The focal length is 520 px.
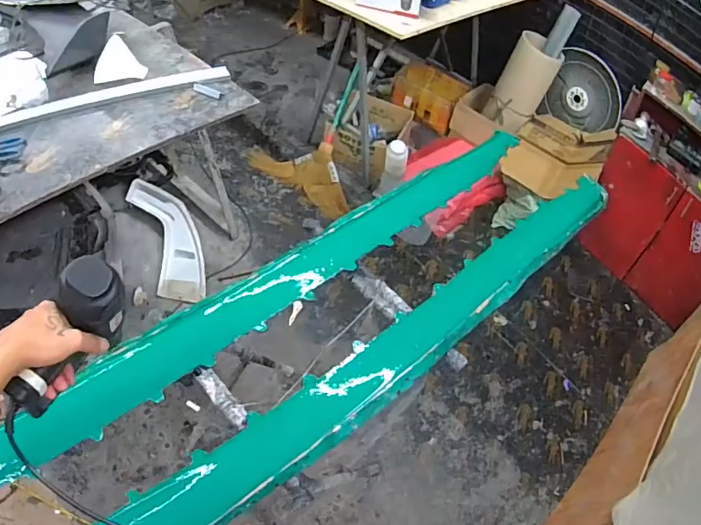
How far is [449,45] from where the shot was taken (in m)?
2.846

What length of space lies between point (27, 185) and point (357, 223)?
0.740 m

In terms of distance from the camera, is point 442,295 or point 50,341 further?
point 442,295

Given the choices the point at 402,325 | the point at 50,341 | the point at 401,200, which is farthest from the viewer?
the point at 401,200

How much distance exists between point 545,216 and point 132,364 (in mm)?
1094

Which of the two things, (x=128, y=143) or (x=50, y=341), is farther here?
(x=128, y=143)

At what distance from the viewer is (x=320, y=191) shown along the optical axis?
237.1 cm

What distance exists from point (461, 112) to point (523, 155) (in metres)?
0.508

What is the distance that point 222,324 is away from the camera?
964mm

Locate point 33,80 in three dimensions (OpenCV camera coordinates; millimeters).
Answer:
(-886, -556, 1243)

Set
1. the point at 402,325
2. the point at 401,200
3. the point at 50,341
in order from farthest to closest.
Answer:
the point at 401,200 > the point at 402,325 > the point at 50,341

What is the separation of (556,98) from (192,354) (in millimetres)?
2347

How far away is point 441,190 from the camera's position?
133.4cm

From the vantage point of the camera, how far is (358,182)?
246.4cm

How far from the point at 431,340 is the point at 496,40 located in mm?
2104

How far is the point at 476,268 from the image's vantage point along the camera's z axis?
1171 mm

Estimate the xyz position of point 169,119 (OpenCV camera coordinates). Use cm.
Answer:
(-43.3, -36.1, 119.9)

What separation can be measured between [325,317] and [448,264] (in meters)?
0.613

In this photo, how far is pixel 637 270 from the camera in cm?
234.6

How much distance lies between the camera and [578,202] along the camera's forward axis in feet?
4.655

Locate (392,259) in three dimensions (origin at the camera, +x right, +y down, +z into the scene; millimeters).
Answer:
(176, -12, 2177)

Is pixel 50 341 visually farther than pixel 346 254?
No

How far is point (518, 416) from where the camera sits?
1.867m
